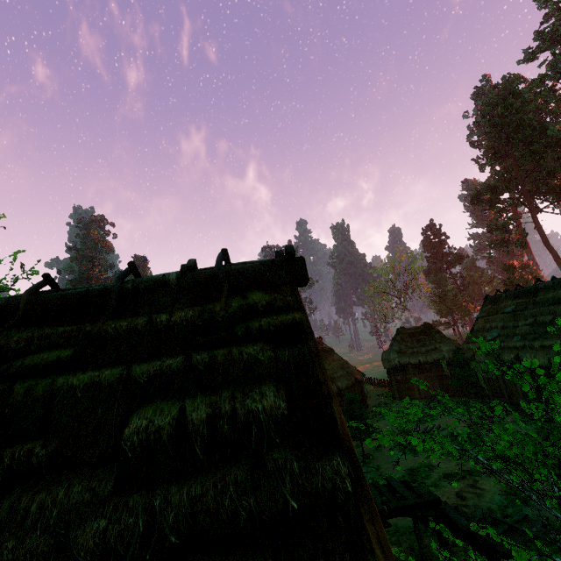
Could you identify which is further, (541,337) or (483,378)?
(483,378)

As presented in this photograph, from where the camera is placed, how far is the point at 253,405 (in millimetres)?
2930

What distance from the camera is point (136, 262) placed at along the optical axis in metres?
70.5

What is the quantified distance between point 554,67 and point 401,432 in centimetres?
6308

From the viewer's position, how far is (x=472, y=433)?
15.8 meters

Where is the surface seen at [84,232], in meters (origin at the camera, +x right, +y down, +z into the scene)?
(-47.45, -11.57, 67.94)

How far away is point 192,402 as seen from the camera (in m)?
3.04

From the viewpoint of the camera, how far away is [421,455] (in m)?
15.0

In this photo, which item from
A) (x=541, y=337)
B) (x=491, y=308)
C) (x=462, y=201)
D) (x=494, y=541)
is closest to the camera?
(x=494, y=541)

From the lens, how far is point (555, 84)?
167 feet

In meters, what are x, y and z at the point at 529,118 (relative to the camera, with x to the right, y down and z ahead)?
(37.34, -24.22, 42.00)

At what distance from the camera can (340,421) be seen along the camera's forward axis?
2902mm

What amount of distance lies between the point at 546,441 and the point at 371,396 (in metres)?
29.8

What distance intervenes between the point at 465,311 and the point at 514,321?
114 ft

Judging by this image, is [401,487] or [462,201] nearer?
[401,487]

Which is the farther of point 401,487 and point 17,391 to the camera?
point 401,487

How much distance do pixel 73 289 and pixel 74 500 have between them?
4344 millimetres

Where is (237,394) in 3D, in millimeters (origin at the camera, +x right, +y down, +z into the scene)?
(-467, 1246, 3078)

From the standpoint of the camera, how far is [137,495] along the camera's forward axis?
7.77ft

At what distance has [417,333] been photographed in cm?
2708

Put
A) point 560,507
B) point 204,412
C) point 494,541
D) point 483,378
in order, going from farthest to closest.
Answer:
point 483,378, point 494,541, point 560,507, point 204,412

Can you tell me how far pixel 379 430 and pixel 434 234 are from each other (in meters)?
51.6

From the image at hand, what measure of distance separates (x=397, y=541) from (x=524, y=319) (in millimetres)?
18026
